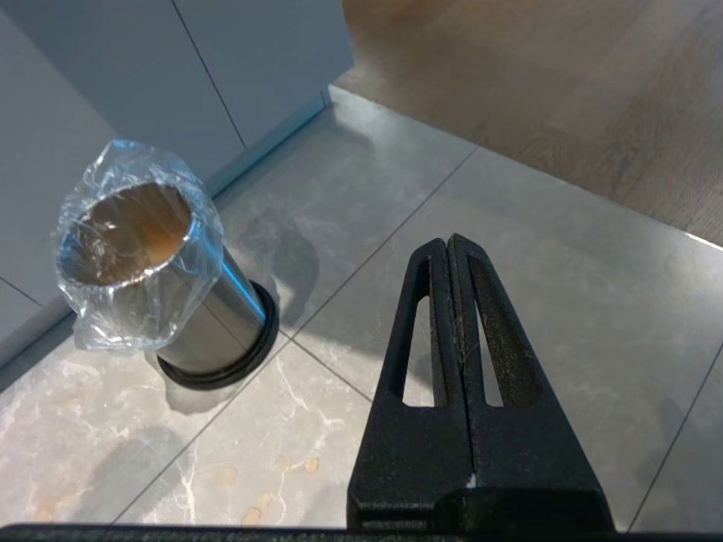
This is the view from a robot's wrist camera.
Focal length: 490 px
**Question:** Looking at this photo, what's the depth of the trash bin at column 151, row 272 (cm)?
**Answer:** Approx. 63.3 cm.

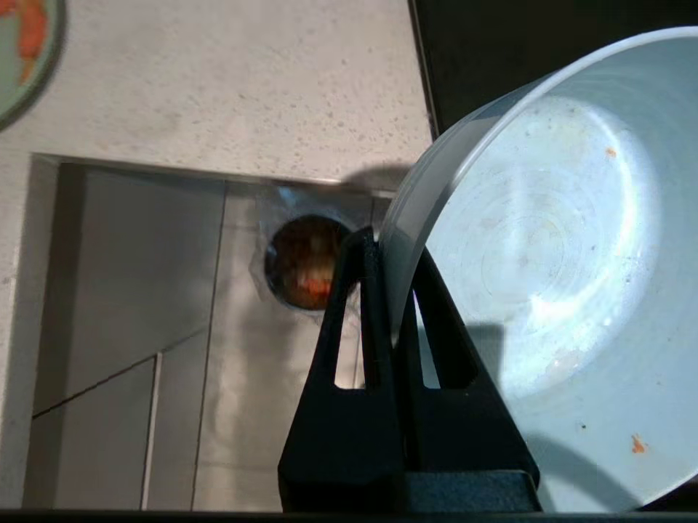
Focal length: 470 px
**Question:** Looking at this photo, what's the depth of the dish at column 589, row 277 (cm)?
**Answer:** Approx. 15.5 cm.

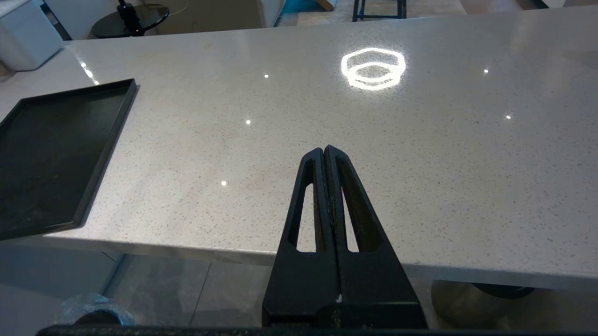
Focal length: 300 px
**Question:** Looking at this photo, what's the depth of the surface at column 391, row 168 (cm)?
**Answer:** Approx. 40.4 cm.

